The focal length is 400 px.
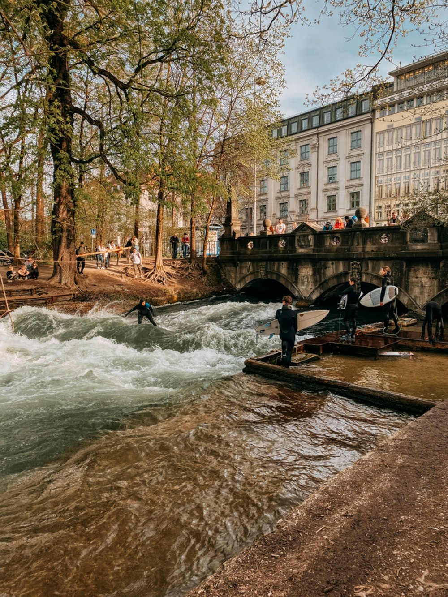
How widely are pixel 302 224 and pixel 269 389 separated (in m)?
15.9

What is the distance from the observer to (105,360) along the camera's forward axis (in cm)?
1202

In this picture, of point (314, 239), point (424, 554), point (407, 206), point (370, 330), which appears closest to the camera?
point (424, 554)

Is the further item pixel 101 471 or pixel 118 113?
pixel 118 113

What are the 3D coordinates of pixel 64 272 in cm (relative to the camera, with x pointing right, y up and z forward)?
(-798, 132, 1991)

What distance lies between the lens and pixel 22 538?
4.20 meters

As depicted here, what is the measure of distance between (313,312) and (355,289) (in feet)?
5.61

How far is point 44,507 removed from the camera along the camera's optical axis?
15.5 feet

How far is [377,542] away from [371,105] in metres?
13.9

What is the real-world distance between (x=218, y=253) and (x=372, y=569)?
28951 mm

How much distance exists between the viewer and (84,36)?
716 inches

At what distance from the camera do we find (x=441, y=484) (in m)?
3.54

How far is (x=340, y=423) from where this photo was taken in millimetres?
6945

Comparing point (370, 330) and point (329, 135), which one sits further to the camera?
point (329, 135)

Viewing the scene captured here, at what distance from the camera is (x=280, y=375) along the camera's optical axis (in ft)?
31.3

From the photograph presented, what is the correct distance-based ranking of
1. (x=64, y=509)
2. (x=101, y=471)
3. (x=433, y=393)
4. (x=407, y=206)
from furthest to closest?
1. (x=407, y=206)
2. (x=433, y=393)
3. (x=101, y=471)
4. (x=64, y=509)

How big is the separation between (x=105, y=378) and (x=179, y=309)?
12707mm

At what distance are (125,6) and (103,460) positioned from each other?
14578 millimetres

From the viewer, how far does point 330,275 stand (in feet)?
70.6

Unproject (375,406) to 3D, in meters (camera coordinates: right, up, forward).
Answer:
(2.93, -2.09, 7.71)

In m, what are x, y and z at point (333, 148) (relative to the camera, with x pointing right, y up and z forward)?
(13.23, 18.25, 48.31)

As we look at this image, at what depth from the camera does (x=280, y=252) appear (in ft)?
79.2

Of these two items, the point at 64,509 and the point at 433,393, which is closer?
the point at 64,509
